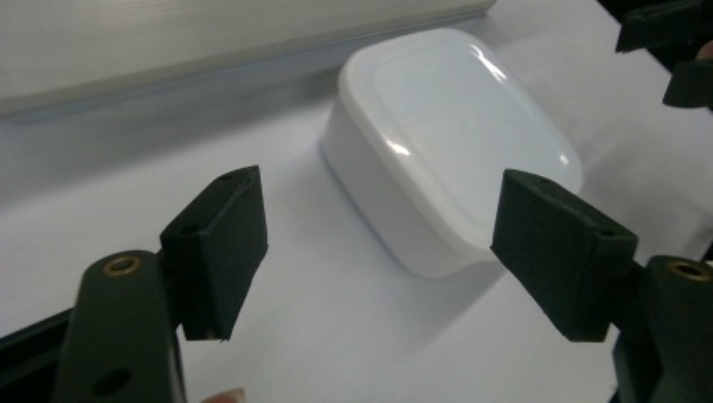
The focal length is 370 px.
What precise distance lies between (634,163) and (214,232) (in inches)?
15.69

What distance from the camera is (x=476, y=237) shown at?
15.5 centimetres

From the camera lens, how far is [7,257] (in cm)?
15.0

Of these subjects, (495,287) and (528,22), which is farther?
(528,22)

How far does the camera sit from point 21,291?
0.480ft

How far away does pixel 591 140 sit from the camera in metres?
0.334

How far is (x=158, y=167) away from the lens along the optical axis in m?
0.188

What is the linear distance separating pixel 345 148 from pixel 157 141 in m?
0.100

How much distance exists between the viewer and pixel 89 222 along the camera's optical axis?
16.6 centimetres

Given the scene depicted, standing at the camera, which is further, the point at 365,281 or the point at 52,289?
the point at 365,281

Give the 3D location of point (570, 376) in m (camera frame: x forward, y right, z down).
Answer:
(0.217, 0.128, 0.105)

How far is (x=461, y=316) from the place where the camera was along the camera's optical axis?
0.690 feet

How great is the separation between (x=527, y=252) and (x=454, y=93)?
124 mm

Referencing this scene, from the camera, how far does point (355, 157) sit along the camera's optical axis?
0.190 meters

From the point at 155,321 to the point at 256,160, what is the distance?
0.159 metres

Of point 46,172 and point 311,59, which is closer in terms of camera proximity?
point 46,172

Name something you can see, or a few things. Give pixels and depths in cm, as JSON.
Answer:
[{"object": "container", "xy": [444, 143], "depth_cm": 17.5}]

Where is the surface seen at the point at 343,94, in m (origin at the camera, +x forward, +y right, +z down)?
(0.172, -0.006, -0.051)
